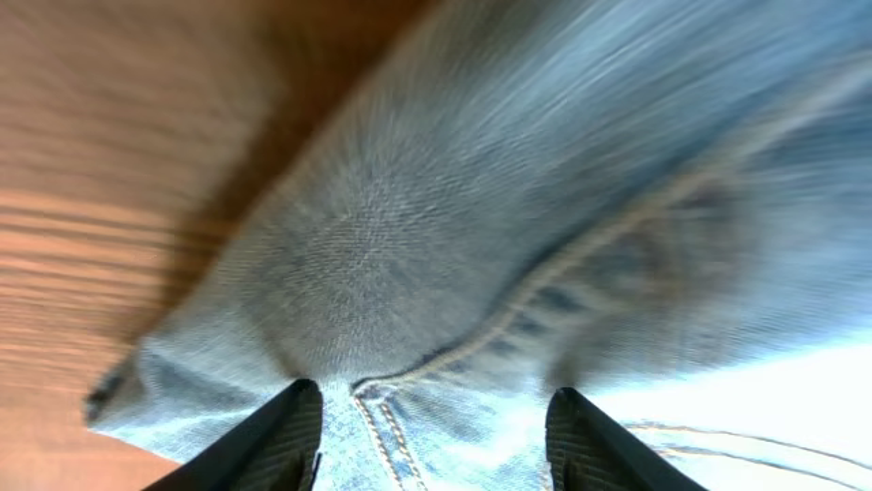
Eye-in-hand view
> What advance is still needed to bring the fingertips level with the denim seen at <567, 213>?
Close to 0.6 cm.
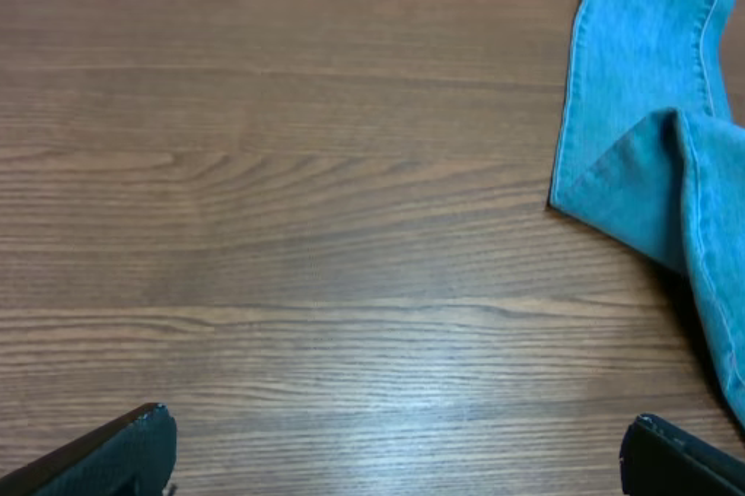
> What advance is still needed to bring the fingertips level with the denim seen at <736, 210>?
Close to 23.8 cm.
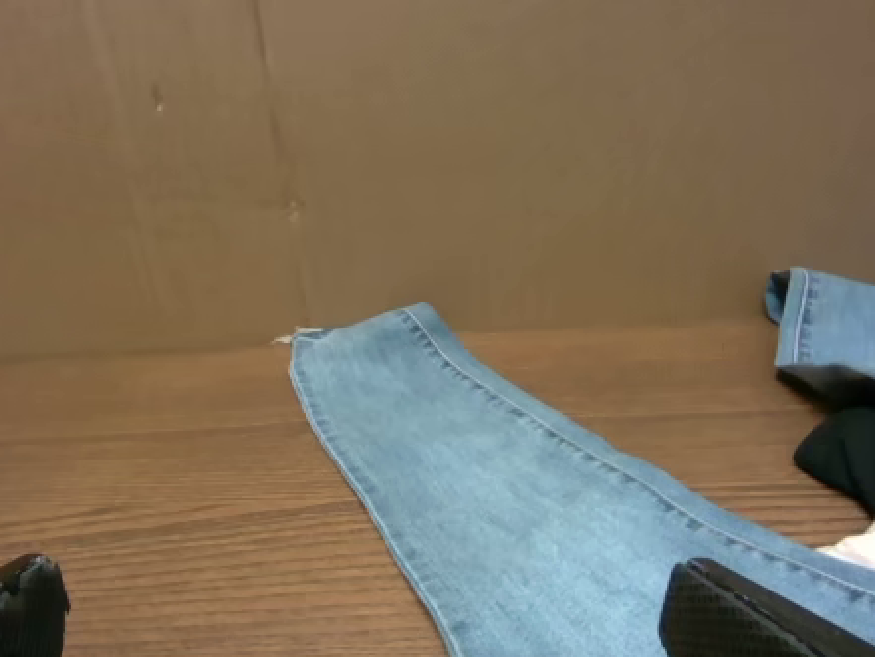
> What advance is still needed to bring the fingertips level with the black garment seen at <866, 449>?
Close to 24.6 cm.
